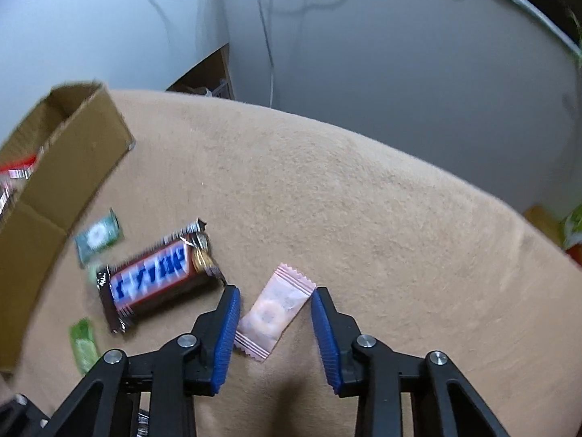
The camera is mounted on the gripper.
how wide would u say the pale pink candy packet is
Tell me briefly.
Something like 0.020 m.
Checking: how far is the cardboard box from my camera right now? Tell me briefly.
About 0.122 m from the camera.
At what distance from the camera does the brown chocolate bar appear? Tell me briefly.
About 0.113 m from the camera.
